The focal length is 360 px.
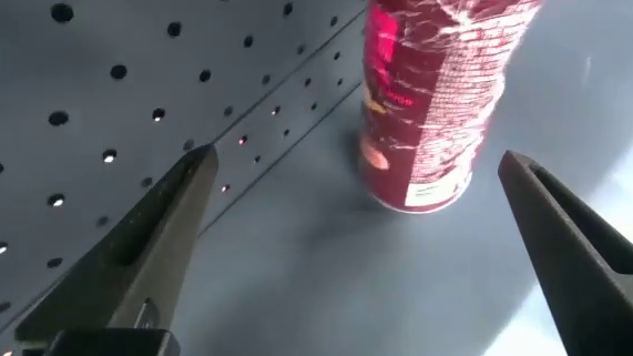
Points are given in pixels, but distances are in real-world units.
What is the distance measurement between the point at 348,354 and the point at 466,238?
92mm

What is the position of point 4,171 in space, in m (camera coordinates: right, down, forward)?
(-0.101, -0.002, 0.120)

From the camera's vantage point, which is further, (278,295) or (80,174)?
(278,295)

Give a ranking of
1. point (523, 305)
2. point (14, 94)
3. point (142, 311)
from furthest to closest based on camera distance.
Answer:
point (523, 305) > point (14, 94) > point (142, 311)

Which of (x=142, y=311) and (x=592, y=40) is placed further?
(x=592, y=40)

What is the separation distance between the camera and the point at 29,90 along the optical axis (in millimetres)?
112

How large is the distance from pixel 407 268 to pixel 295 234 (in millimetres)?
69

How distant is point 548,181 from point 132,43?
141 mm

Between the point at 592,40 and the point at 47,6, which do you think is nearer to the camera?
the point at 47,6

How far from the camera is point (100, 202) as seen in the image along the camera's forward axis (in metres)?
0.155

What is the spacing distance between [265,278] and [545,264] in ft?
0.504

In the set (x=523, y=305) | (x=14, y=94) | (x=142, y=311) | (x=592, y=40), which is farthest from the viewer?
(x=592, y=40)

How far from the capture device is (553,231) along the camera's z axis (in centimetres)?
9.2

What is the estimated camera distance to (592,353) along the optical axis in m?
0.078

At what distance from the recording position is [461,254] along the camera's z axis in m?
0.202

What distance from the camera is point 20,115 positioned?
114mm

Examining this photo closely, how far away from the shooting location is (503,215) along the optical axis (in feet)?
0.681

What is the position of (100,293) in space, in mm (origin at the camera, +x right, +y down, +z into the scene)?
(-43, 23, 73)

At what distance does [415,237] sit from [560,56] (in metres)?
0.178

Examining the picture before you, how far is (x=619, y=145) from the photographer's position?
0.220 m

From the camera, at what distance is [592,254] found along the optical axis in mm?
80

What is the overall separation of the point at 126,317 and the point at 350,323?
0.483ft

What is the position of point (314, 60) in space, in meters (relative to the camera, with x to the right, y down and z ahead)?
(-0.001, -0.066, 0.204)
